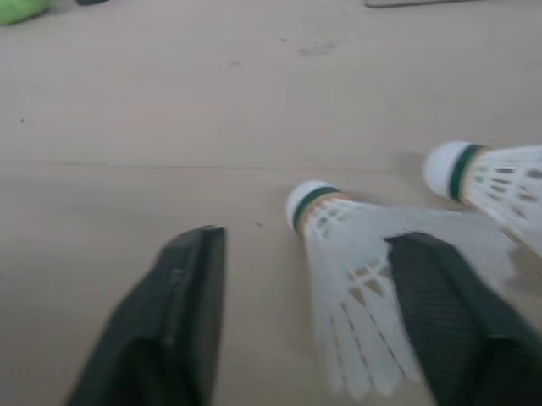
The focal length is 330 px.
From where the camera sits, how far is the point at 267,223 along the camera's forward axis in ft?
0.471

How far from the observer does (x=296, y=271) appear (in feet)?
0.406

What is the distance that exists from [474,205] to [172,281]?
0.401ft

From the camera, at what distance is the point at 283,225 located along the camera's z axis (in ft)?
0.468

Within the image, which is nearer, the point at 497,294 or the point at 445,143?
the point at 497,294

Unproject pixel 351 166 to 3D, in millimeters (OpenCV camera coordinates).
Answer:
(38, -19, 160)

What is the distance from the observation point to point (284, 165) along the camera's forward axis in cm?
16.8

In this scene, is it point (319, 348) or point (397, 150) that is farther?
point (397, 150)

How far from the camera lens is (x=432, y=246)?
2.99 inches

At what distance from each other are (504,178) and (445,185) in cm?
2.1

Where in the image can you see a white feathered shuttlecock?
(343, 263)

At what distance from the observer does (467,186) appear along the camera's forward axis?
13.4 centimetres

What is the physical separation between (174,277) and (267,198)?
0.301 ft

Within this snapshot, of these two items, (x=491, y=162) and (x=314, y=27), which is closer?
(x=491, y=162)

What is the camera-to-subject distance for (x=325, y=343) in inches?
3.95

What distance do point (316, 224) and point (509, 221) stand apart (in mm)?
72

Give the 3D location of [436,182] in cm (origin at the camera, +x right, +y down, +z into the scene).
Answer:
(7.0, -1.0, 14.1)

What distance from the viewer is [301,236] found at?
135mm
